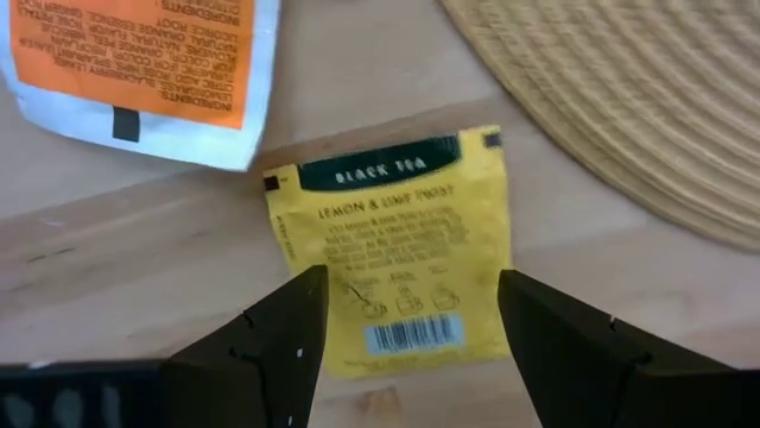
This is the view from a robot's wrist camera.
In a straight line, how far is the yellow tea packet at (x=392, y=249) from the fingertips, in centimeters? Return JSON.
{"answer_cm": 1.3}
